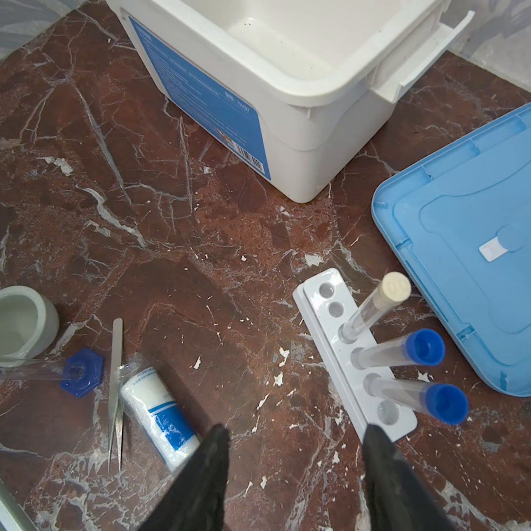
Prompt: Is `depth(the white-capped tube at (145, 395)) - depth(the blue cap at (446, 401))` negative or positive?
Response: Positive

Prompt: In which direction, right or left, would the blue cap at (446, 401) travel across the frame if it were brought toward the middle?
Response: Left

Prompt: To hold on to the white-capped tube with a single half-width crop, which side should I cut away, left or right?
Response: Right

Prompt: With image x growing to the right, if the target is the white-capped tube and the gripper is at the blue cap at (446, 401), is the error (target x minus gripper x) negative or positive?
Response: Negative

